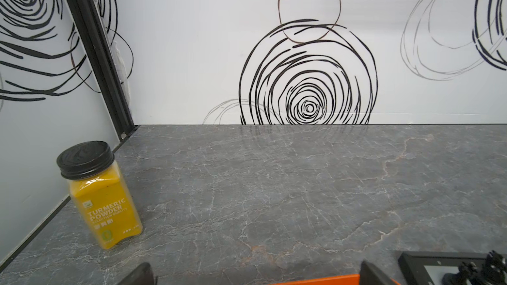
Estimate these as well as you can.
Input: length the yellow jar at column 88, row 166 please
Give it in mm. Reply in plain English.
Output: The maximum extent of the yellow jar at column 88, row 166 is roughly 105 mm.
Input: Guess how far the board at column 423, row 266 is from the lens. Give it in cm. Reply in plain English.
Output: The range from the camera to the board at column 423, row 266 is 20.8 cm.
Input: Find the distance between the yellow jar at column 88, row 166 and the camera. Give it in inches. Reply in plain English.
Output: The yellow jar at column 88, row 166 has a depth from the camera of 7.8 in.
